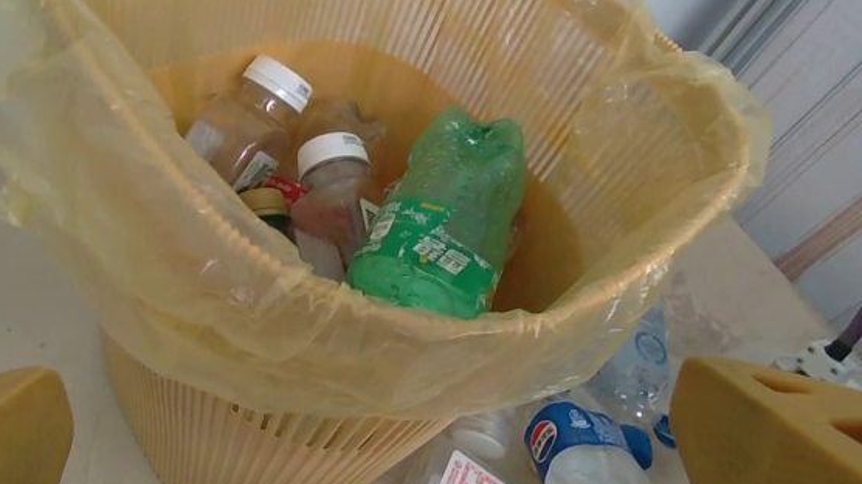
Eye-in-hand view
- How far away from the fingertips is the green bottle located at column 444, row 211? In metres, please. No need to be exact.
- around 0.17 m
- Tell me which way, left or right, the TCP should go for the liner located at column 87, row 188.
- left
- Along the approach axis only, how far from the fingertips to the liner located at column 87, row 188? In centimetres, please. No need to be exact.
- around 5 cm
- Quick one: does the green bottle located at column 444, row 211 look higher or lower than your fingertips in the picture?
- higher
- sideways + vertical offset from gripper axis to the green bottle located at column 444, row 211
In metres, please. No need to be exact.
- right by 0.03 m and down by 0.06 m
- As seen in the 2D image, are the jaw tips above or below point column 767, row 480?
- above
